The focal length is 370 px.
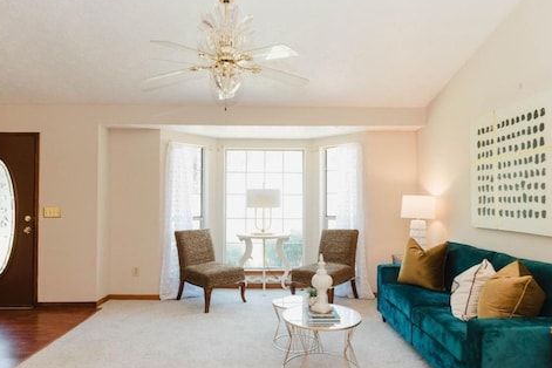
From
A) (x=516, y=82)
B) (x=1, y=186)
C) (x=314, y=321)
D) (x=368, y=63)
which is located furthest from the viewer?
(x=1, y=186)

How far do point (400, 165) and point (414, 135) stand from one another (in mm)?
454

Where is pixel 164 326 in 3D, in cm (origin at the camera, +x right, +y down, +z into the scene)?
(-114, 145, 369)

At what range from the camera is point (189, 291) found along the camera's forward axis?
16.3ft

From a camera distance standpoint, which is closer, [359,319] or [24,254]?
[359,319]

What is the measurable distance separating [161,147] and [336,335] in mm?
3164

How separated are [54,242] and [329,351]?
3490 millimetres

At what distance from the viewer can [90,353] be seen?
9.87 feet

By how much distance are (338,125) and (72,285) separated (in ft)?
12.5

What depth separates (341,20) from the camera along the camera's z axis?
3.20 metres

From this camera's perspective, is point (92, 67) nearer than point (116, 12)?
No

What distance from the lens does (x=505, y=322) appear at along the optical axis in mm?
2063

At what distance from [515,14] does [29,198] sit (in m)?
5.35

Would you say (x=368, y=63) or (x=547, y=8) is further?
(x=368, y=63)

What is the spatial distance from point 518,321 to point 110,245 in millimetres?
4424

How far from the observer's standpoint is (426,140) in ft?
15.4

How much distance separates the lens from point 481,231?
353cm

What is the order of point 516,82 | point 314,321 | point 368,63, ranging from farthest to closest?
point 368,63 > point 516,82 > point 314,321

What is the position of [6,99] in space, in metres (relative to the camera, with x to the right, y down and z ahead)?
(-3.20, -1.00, 4.37)

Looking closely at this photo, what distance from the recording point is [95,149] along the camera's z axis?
449cm

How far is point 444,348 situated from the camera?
2.42 meters

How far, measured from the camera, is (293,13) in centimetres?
311

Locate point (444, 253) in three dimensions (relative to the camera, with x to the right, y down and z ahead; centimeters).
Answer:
(165, 68, 359)
